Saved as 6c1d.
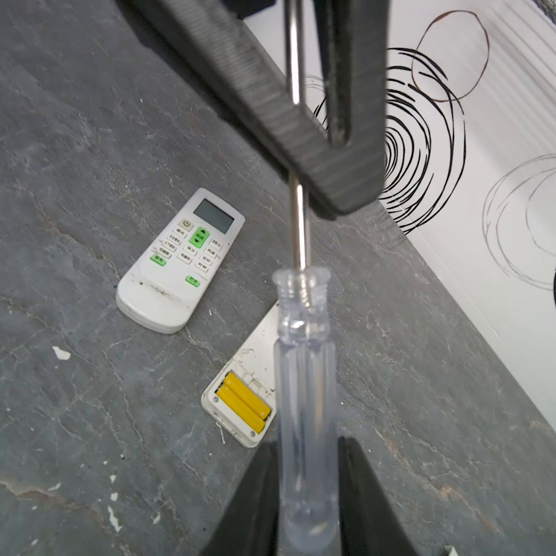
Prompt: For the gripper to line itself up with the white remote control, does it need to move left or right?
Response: left

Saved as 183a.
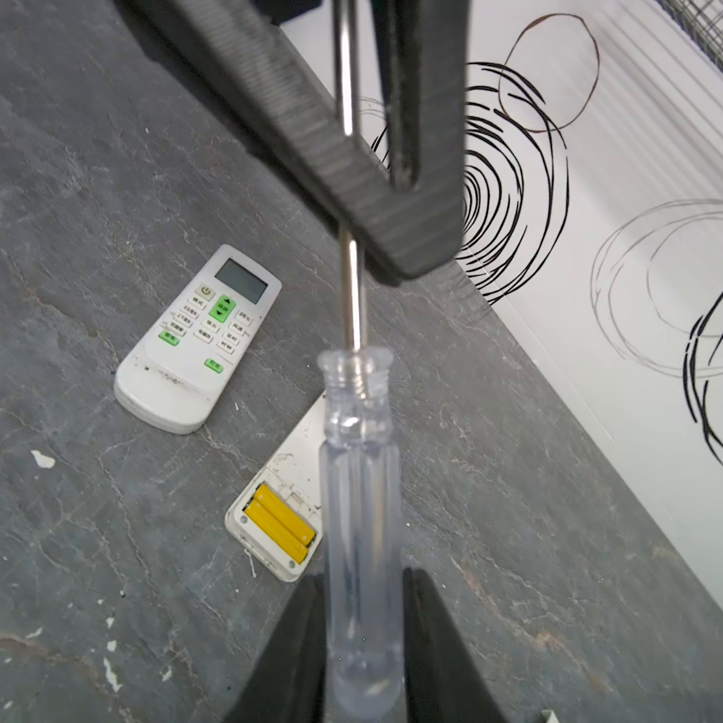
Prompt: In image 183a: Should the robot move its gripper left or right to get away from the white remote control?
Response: right

